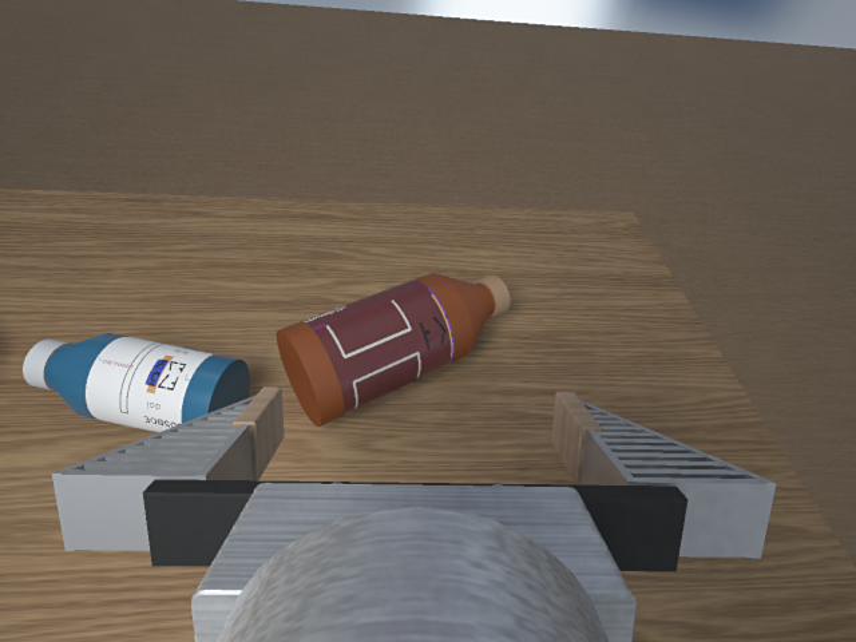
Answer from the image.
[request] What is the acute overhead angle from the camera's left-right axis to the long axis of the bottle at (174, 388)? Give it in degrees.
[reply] 10
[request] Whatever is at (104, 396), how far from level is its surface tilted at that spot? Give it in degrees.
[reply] 57
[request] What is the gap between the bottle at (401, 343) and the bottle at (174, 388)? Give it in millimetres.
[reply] 22
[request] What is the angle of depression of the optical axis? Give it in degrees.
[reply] 45
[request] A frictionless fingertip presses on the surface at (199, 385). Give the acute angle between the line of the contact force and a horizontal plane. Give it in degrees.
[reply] 71
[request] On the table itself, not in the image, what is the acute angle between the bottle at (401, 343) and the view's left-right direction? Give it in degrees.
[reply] 34
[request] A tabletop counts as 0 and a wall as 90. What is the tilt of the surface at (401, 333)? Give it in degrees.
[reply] 36
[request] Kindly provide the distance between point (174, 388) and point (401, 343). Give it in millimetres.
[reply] 130
